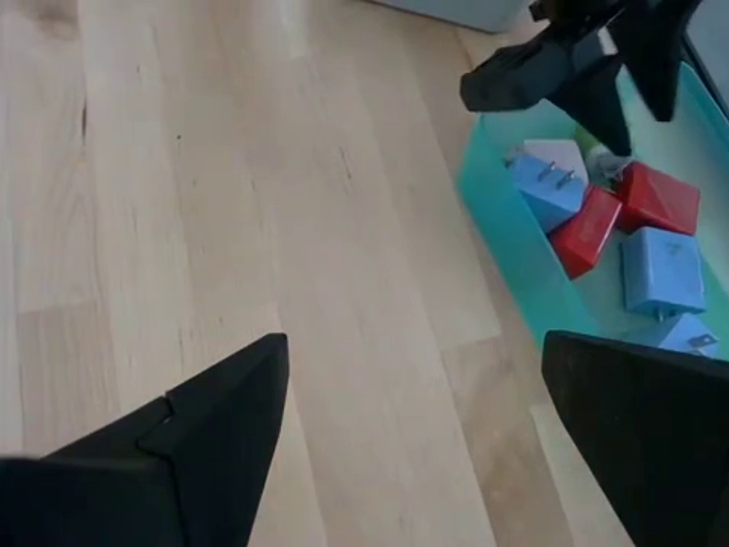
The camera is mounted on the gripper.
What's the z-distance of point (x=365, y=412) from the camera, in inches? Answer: 12 in
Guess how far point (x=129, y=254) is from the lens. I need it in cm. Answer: 30 cm
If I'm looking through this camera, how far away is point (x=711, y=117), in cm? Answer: 34 cm
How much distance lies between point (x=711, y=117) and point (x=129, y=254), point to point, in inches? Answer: 16 in
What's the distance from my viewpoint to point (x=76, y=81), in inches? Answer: 13 in
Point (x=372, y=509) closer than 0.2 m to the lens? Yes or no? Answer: No
